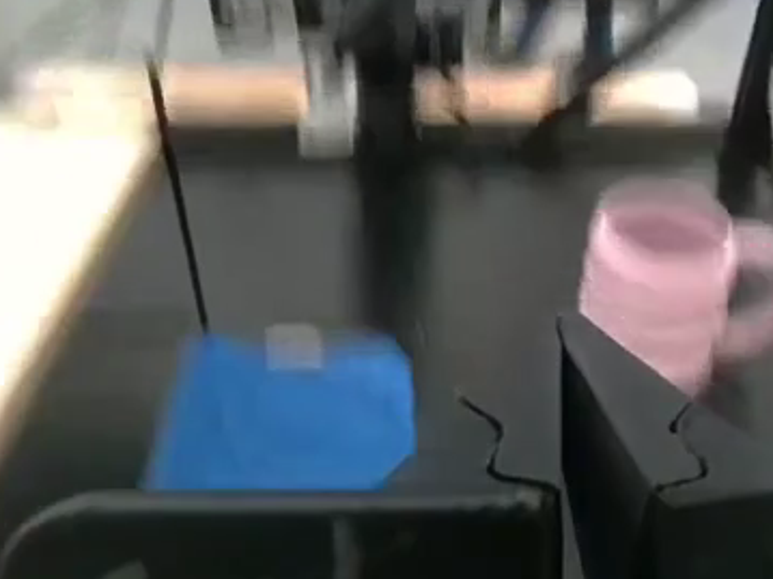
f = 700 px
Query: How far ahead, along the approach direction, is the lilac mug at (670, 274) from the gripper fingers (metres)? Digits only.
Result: 0.252
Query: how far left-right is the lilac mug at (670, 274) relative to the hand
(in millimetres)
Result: right by 86
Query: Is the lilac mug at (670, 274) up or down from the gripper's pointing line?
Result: down
